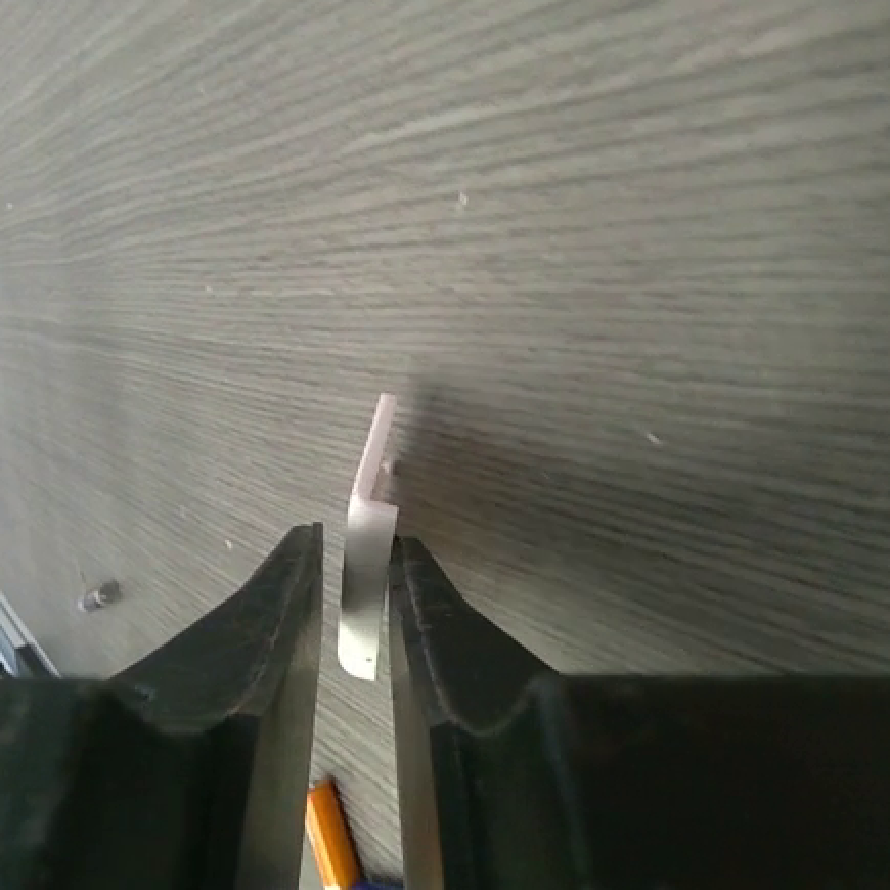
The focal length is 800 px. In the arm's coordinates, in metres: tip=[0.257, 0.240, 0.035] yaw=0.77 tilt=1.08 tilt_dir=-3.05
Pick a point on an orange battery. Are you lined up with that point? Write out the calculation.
Orange battery: pixel (326, 825)
Spot straight below the gripper: (436, 525)
Offset right in the image ≈ -0.037 m
Offset up in the image ≈ -0.099 m
Image right, in the arm's axes = (cos(yaw), sin(yaw)) = (cos(0.77), sin(0.77)) = (0.718, 0.696)
Image up, in the arm's axes = (-sin(yaw), cos(yaw)) = (-0.696, 0.718)
Move = offset right × image right + offset up × image up = -0.037 × (0.718, 0.696) + (-0.099) × (-0.696, 0.718) = (0.042, -0.097) m
Goal = tip + move = (0.257, 0.240) + (0.042, -0.097) = (0.299, 0.143) m
Distance to move = √(0.042² + (-0.097)²) = 0.106 m
Lined up (within 0.02 m)? 0.106 ≥ 0.02, so no
